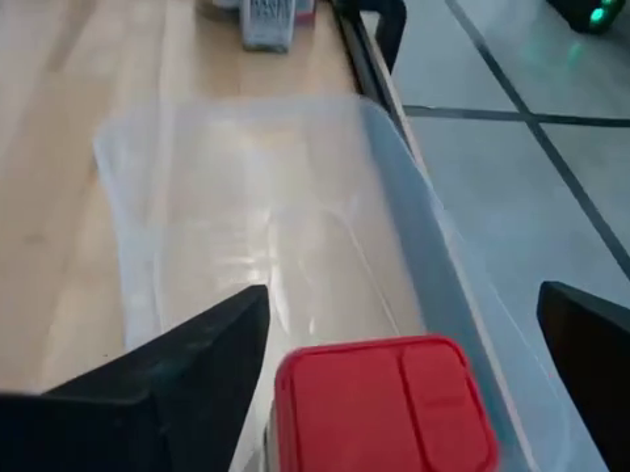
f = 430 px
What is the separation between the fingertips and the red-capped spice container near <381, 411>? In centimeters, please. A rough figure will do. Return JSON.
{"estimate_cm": 4}

